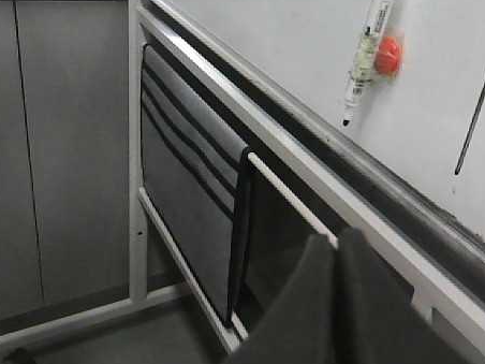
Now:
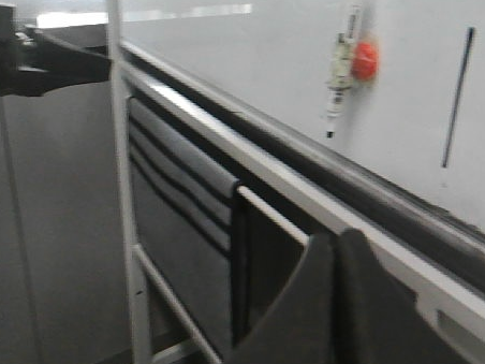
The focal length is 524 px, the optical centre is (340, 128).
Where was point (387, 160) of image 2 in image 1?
[400, 157]
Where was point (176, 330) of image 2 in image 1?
[172, 272]
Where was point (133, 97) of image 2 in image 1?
[149, 45]
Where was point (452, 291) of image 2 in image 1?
[448, 292]
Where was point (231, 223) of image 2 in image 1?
[237, 187]
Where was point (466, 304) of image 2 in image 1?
[460, 307]
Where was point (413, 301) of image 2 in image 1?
[410, 296]
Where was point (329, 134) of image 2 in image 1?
[345, 122]
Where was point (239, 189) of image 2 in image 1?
[249, 156]
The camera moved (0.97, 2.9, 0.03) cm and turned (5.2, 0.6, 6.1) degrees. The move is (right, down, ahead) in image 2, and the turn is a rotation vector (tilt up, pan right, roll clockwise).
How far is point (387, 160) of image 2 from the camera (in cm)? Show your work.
Match in image 1: (400, 157)
Lens distortion: small
With the camera's turn undone = (400, 157) rotated by (-5.2, -0.6, -6.1) degrees = (400, 199)
Shift in y = 199 − 160 = 39 px
Pixels from centre = 199 − 128 = 71 px
Depth = (focal length × move down − pixels from centre × move ahead) ÷ shift = (524 × 2.9 − 71 × 0.03) ÷ 39 = (1519.6 − 2.13) ÷ 39 = 1517.47 ÷ 39 = 38.9 cm
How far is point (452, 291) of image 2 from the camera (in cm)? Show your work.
Match in image 1: (448, 292)
Lens distortion: small
With the camera's turn undone = (448, 292) rotated by (-5.2, -0.6, -6.1) degrees = (466, 333)
Shift in y = 333 − 291 = 42 px
Pixels from centre = 333 − 128 = 205 px
Depth = (focal length × move down − pixels from centre × move ahead) ÷ shift = (524 × 2.9 − 205 × 0.03) ÷ 42 = (1519.6 − 6.15) ÷ 42 = 1513.45 ÷ 42 = 36.0 cm
